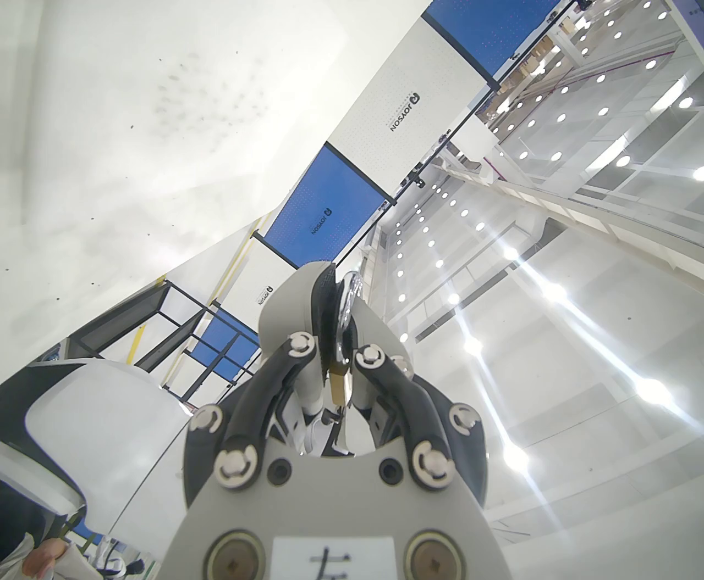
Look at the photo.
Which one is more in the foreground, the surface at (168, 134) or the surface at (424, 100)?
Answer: The surface at (168, 134).
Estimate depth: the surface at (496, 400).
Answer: Roughly 6.1 m.
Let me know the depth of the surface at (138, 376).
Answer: Roughly 0.5 m.
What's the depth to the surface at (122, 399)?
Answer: Roughly 0.4 m.
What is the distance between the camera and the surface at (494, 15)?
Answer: Roughly 2.2 m.
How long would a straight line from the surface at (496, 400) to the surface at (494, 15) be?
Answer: Roughly 6.8 m.
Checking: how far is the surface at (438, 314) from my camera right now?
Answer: Roughly 7.8 m.
